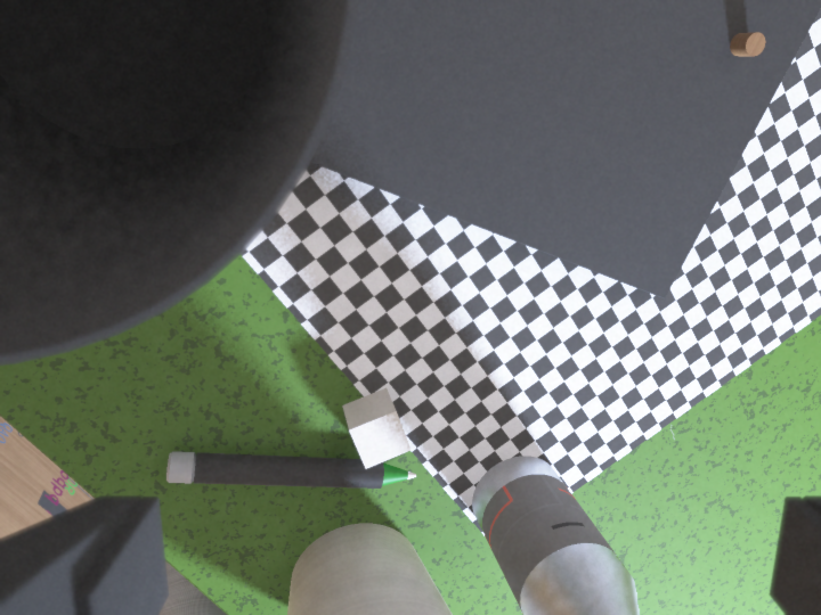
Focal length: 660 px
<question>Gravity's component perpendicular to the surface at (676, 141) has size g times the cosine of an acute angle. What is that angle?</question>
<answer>0 degrees.</answer>
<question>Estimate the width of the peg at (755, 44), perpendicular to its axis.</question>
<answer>0.8 centimetres.</answer>
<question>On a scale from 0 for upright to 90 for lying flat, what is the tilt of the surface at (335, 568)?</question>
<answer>8 degrees.</answer>
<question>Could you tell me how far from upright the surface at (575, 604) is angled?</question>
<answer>24 degrees.</answer>
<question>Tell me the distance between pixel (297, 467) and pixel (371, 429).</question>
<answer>3.8 centimetres.</answer>
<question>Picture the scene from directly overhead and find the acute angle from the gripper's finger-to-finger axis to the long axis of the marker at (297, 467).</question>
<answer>11 degrees.</answer>
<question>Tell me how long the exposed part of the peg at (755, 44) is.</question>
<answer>0.9 centimetres.</answer>
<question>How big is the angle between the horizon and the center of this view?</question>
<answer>65 degrees.</answer>
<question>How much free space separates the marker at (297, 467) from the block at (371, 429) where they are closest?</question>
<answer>0.6 centimetres.</answer>
